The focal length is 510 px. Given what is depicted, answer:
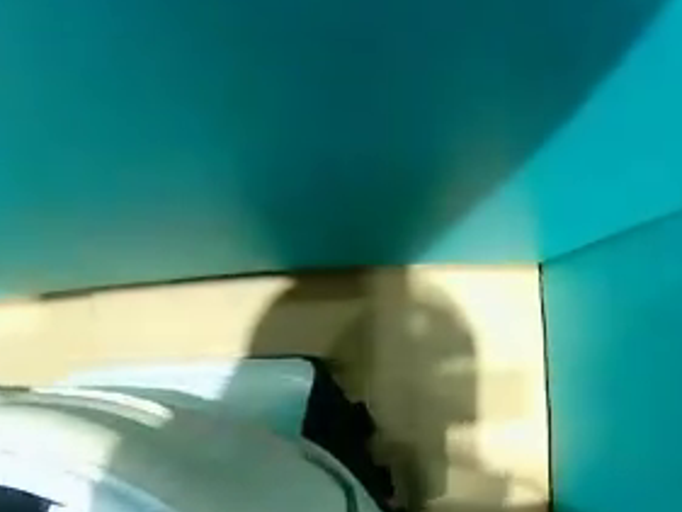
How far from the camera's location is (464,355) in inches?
6.02

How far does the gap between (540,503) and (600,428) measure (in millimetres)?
44

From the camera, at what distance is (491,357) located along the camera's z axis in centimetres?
15.4

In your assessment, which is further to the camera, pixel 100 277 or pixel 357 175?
pixel 100 277

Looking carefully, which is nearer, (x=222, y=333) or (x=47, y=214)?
(x=47, y=214)

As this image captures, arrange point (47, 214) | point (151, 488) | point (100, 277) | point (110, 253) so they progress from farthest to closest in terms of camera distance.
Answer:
point (100, 277) > point (110, 253) > point (47, 214) > point (151, 488)

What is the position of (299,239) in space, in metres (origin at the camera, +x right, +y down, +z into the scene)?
(-0.009, -0.004, 0.116)

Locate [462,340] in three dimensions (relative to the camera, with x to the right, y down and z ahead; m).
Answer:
(0.037, 0.026, 0.154)

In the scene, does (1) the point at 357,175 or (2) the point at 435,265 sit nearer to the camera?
(1) the point at 357,175

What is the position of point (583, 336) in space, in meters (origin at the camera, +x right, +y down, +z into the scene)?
(0.068, 0.021, 0.132)

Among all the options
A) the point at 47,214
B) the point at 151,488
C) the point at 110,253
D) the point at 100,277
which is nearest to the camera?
the point at 151,488

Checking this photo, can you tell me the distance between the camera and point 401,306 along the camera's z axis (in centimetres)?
15.4

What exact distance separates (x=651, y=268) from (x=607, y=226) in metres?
0.01

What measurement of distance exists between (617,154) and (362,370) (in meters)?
0.10

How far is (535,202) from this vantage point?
0.307ft

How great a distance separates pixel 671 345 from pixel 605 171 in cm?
4.6

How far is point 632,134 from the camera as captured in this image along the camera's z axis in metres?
0.06

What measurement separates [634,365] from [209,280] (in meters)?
0.12

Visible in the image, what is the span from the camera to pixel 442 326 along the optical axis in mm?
154

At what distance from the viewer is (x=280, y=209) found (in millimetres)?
97

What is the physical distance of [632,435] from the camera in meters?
0.10

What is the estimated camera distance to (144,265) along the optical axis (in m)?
0.13

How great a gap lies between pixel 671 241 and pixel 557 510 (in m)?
0.10
